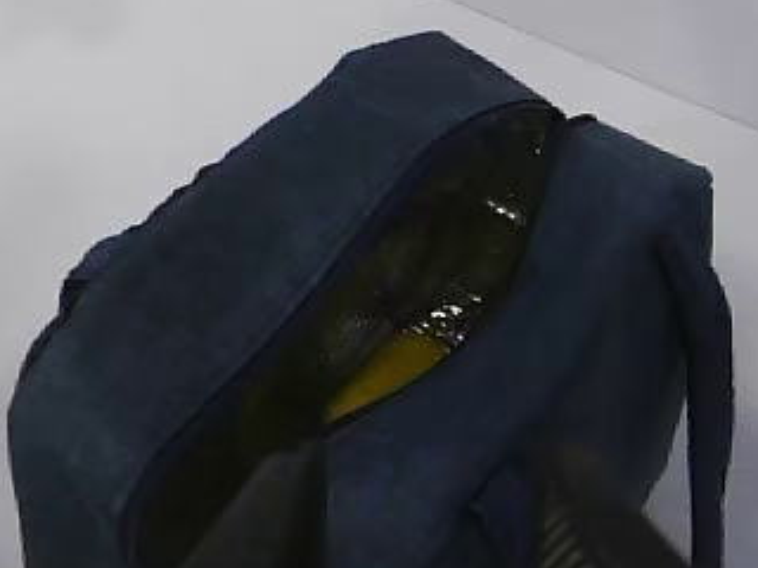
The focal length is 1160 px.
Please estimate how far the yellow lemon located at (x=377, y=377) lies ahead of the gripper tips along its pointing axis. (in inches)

7.2 in

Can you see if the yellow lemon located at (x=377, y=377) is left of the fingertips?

Yes

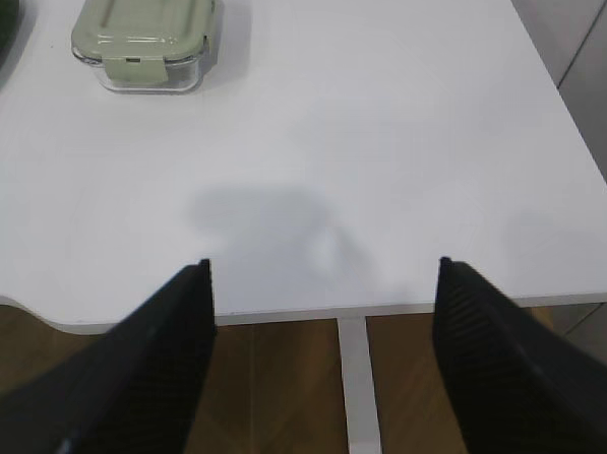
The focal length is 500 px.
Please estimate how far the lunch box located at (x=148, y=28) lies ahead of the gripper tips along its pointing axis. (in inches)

11.9 in

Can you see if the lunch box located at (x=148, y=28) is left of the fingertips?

Yes

